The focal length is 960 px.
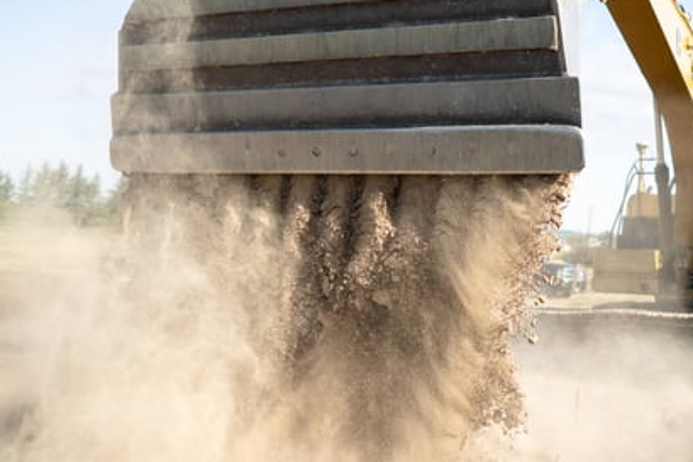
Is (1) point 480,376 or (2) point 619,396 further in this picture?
(2) point 619,396

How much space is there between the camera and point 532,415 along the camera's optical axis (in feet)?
24.3

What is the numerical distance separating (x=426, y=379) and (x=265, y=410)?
0.69 meters

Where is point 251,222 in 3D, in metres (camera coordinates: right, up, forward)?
(-0.37, 0.04, 3.88)

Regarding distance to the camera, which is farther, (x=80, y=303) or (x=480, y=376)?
(x=80, y=303)

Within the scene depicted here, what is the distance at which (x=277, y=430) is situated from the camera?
12.8ft

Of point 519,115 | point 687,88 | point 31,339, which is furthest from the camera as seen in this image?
point 687,88

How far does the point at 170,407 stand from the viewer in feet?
12.8

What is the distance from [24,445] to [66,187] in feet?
18.3

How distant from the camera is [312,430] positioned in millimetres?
3888

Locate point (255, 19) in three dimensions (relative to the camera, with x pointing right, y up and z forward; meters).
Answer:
(-0.37, 0.87, 3.94)

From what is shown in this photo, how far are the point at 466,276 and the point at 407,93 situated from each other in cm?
70

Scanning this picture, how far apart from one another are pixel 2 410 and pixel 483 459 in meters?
2.60

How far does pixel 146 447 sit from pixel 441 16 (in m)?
2.01

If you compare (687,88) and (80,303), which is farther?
(687,88)

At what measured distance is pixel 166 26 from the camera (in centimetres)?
416

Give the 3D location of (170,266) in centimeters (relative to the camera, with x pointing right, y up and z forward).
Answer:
(-70, -14, 398)

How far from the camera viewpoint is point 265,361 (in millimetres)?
3849

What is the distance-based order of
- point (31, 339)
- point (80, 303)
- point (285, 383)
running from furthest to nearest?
point (31, 339)
point (80, 303)
point (285, 383)

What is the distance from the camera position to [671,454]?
20.9 ft

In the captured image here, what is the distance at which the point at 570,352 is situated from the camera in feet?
32.7

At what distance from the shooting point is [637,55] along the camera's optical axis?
7206mm

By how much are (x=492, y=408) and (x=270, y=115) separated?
1.43m
